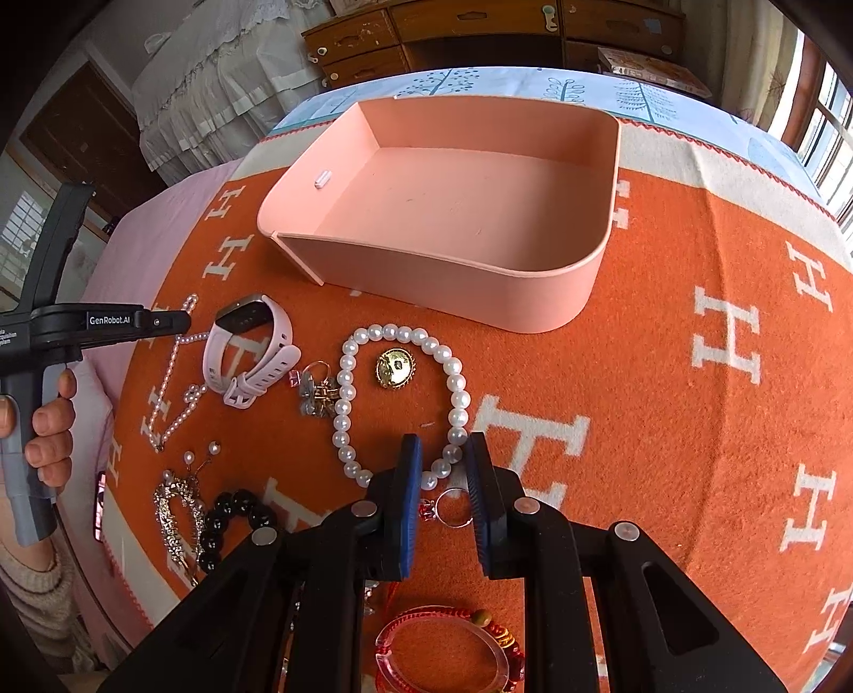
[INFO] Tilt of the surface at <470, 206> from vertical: 90°
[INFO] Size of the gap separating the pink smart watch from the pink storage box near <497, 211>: 2.3cm
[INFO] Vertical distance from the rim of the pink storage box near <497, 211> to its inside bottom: 4.4cm
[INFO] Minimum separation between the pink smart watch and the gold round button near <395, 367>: 4.3cm
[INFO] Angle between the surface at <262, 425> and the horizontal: 0°
